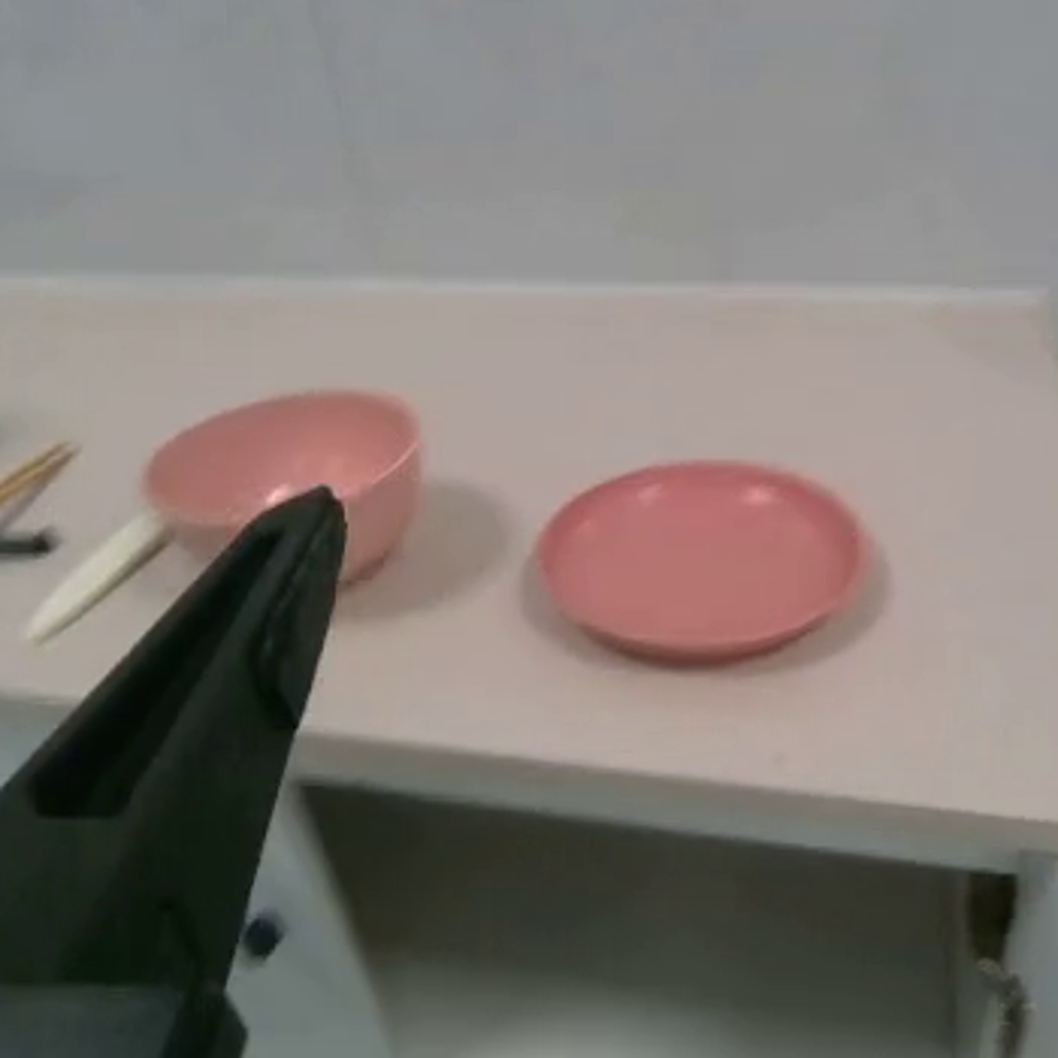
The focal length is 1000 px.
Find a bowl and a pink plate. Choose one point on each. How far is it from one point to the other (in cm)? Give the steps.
Bowl: at (288, 442), depth ~ 57.6 cm
Pink plate: at (705, 548), depth ~ 54.7 cm
Difference in the image plane ~ 24.8 cm
Depth difference = 57.6 - 54.7 = 2.9 cm
Straight-line distance = sqrt(difference in the image plane**2 + depth difference**2) = sqrt(24.8**2 + 2.9**2) = 25.0 cm
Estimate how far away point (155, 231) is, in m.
0.996
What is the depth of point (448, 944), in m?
0.747
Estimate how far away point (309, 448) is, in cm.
57.9
